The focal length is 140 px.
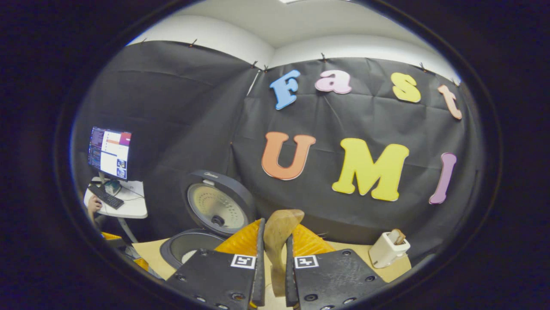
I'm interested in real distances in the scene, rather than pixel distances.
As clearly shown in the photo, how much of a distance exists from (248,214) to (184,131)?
3.014 feet

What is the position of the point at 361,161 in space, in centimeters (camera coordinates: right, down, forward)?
(43.4, -3.6, 59.1)

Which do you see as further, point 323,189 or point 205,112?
point 205,112

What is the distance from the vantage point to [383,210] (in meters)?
0.493

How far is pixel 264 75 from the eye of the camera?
1.081 meters

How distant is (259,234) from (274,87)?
3.892ft

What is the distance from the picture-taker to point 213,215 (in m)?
0.381

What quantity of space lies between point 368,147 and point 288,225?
2.237 feet

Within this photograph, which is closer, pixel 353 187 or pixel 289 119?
pixel 353 187

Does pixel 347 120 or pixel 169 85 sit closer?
pixel 347 120

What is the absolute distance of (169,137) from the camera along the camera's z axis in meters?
0.809

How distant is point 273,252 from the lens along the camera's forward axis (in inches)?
3.56

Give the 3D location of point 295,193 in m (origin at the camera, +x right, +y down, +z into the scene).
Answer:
(0.130, 0.164, 0.781)

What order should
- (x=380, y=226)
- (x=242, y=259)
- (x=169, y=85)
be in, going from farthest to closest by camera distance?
(x=169, y=85) > (x=380, y=226) > (x=242, y=259)

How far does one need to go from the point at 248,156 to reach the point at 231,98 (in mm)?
593

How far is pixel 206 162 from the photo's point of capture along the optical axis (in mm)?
984

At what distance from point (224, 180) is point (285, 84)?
3.293ft

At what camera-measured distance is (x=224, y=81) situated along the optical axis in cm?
95.0

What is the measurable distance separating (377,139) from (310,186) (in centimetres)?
45.6

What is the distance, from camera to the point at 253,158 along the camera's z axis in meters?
0.968

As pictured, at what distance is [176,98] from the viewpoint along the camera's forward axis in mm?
762

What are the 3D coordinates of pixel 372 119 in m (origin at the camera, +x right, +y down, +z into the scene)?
(0.521, -0.288, 0.562)

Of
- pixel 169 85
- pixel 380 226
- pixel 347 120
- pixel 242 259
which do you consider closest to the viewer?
pixel 242 259
